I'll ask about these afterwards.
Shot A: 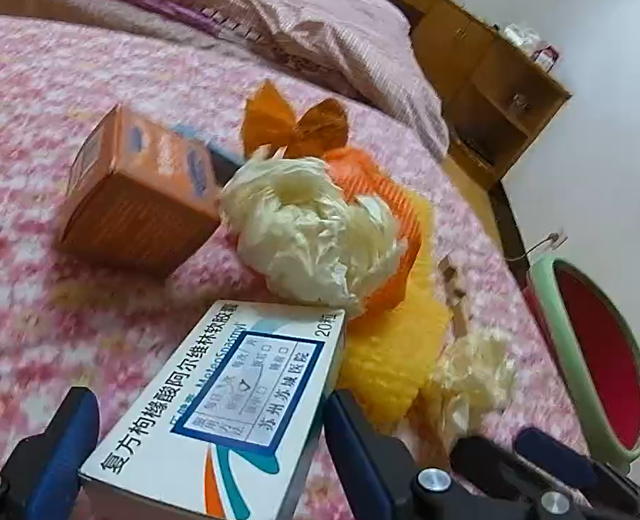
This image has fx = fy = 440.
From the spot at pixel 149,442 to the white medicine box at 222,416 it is 0.8 in.
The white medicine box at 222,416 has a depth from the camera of 4.0 in.
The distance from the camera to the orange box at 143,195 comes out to 5.5 in.
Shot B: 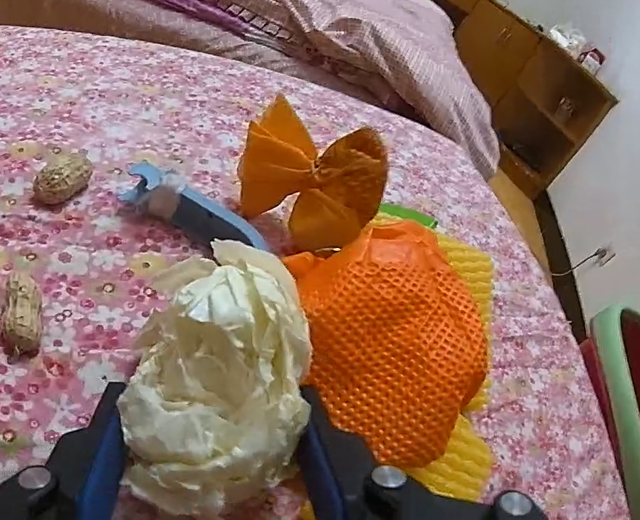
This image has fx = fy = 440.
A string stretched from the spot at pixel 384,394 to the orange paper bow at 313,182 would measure 3.8 in.
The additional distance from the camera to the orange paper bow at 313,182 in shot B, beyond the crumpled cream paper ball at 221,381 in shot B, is 3.6 in.
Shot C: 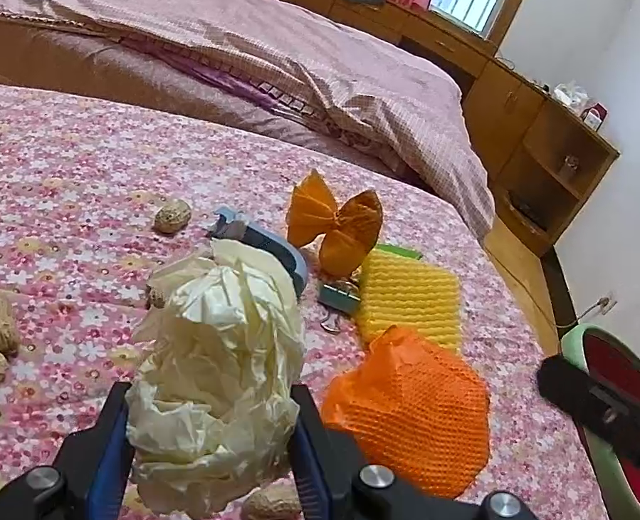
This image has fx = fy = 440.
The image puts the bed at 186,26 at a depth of 34.9 in.
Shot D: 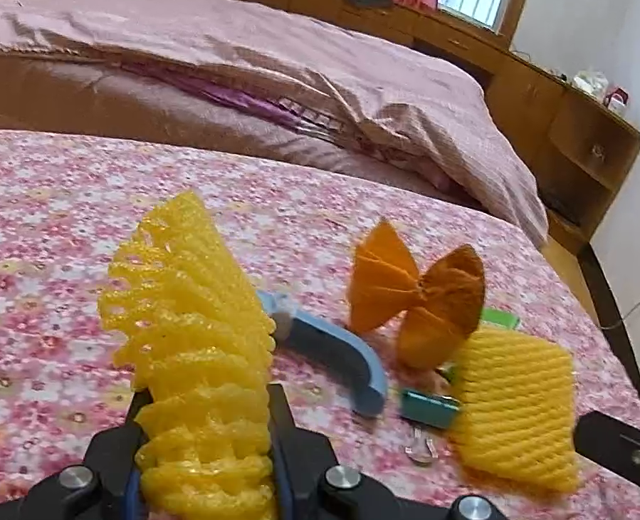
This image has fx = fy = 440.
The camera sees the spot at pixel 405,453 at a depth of 6.6 in.
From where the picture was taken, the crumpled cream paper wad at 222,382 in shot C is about 3.7 in away.
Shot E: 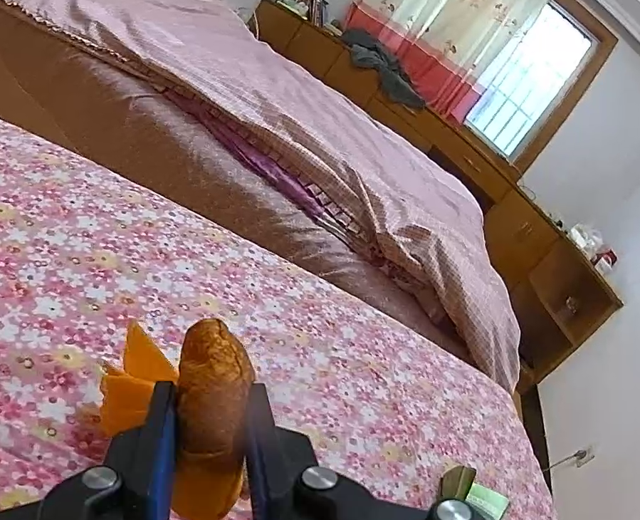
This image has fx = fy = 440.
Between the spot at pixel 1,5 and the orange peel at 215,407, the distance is 50.1 in.
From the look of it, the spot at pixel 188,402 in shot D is 3.2 in from the camera.
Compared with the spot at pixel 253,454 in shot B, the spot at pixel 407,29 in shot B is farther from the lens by 24.3 in.
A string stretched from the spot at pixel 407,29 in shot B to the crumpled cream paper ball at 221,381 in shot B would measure 30.7 in.
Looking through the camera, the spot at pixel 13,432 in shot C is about 5.2 in away.
